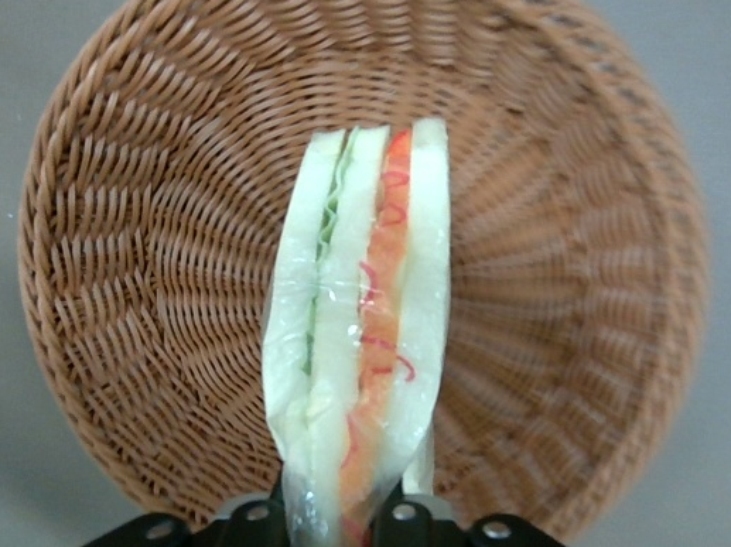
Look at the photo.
[request] The basket seen at (x=146, y=231) further away than the sandwich seen at (x=364, y=315)? Reply YES or NO.
[reply] YES
[request] What depth does the camera see the spot at (x=239, y=166) at (cm)? Round it. Leave out the unit.
[reply] 27
[request] distance camera the spot at (x=583, y=349)
Use cm. Round it. Leave out the unit.
[reply] 25
[request] How far from the camera would you say the spot at (x=627, y=221) is (cm)? Round it. Leave out the unit.
[reply] 22
[request] Quick one: depth of the spot at (x=413, y=85) (cm)? Round it. Leave out the unit.
[reply] 25
[request] i need the depth for the spot at (x=256, y=297)
Use cm. Round it. Leave out the unit.
[reply] 28
[request] Report the point-to-point distance between the sandwich seen at (x=364, y=315) and the basket seen at (x=146, y=231). Use cm. Round it. Leave out the unit.
[reply] 19
